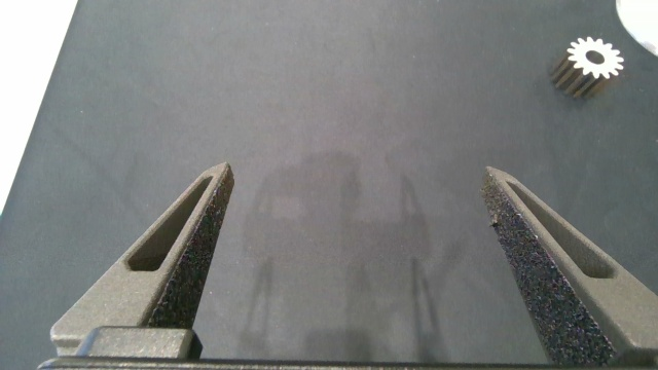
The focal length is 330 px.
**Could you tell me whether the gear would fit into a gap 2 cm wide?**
No

